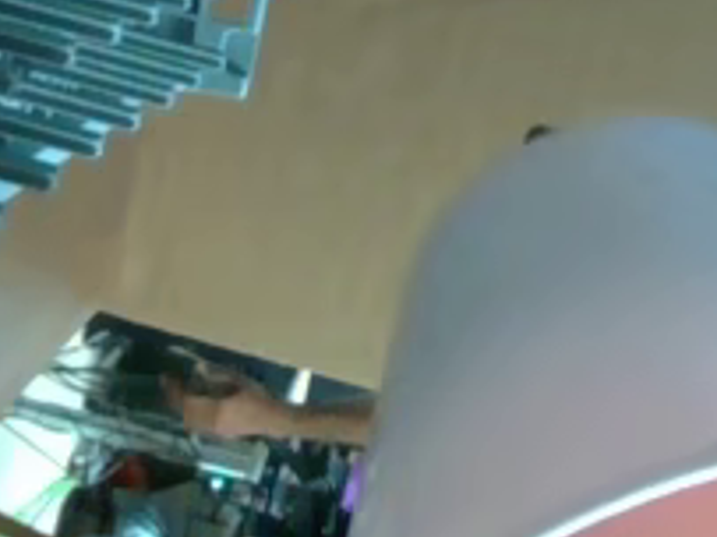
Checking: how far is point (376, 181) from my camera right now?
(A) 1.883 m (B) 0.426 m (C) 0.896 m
C
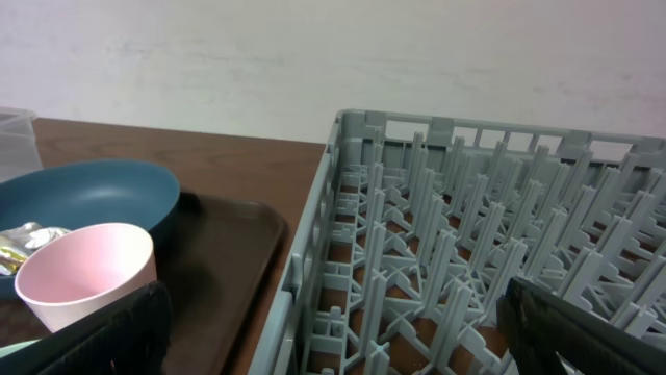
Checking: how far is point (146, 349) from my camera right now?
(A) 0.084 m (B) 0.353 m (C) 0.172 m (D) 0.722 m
A
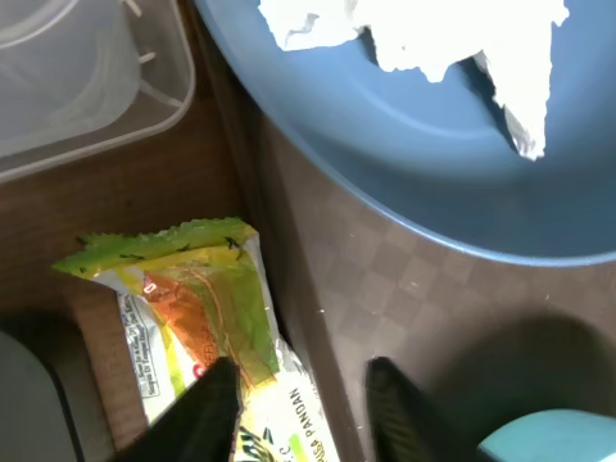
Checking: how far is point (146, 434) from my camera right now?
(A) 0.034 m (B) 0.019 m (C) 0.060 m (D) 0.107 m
C
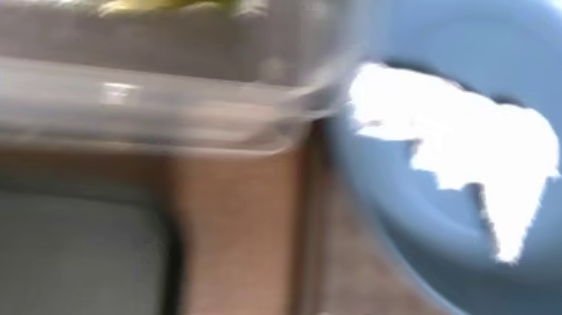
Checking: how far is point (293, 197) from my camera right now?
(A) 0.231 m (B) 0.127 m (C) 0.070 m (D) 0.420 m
A
